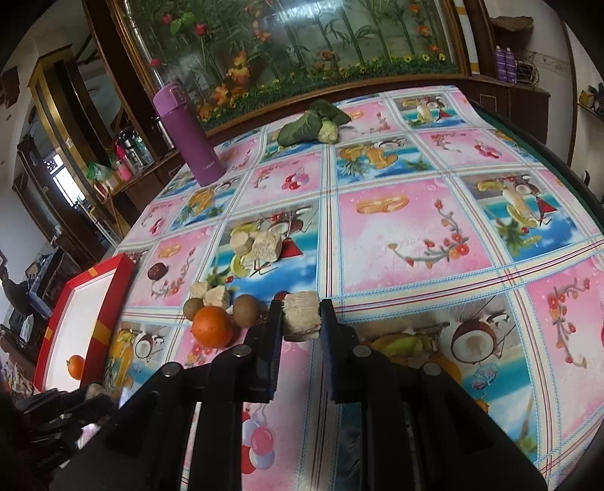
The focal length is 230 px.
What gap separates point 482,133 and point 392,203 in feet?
0.872

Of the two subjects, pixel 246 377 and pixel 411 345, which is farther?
pixel 411 345

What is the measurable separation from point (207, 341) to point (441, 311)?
0.167m

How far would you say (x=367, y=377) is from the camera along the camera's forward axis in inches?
2.61

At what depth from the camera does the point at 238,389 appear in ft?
0.210

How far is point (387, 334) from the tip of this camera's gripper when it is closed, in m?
0.059

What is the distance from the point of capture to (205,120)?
1.204m

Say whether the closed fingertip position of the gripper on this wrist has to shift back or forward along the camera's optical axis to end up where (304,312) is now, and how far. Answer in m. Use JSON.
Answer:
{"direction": "back", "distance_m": 0.020}

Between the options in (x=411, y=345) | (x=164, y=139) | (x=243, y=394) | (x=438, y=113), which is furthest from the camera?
(x=164, y=139)

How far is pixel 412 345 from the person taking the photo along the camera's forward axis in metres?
0.123

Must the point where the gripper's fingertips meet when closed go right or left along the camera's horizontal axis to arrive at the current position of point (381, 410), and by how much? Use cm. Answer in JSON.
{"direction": "right", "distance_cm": 2.2}

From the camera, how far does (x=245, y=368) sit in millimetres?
73

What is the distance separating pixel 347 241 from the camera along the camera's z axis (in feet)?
0.666

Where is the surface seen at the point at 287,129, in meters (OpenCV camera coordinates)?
(-0.022, -0.229, 0.403)

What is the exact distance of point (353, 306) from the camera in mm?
158

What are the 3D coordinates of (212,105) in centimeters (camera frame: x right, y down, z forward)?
(-52.0, -86.1, 113.6)

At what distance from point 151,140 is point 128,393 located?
1.669 m

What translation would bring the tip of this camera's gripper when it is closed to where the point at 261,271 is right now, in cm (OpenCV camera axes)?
(-3.6, -1.6, 8.5)

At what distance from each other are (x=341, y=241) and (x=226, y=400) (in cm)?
16.9

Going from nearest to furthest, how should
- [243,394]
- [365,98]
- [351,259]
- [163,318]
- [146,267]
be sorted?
[243,394] → [351,259] → [163,318] → [146,267] → [365,98]

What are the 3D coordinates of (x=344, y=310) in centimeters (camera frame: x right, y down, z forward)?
(3.2, 4.3, 15.8)

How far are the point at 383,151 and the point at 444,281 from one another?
0.229 m

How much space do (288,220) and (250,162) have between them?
250 mm

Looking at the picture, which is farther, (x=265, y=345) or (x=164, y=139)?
(x=164, y=139)

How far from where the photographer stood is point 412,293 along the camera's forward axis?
0.148 meters

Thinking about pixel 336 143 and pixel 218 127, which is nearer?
pixel 336 143

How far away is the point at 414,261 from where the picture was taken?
16.5cm
